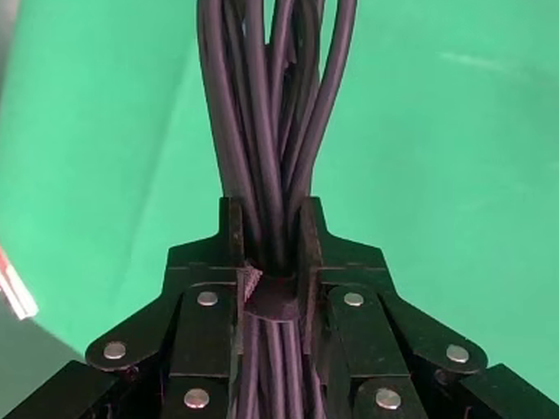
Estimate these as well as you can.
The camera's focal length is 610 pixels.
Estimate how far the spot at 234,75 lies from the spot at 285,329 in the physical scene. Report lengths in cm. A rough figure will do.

Roughly 6 centimetres.

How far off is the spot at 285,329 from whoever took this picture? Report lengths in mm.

Looks like 155 millimetres.

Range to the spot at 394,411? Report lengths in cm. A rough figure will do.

The camera is 9 centimetres from the spot at 394,411.

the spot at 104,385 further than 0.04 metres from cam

yes

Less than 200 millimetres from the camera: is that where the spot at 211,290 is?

yes

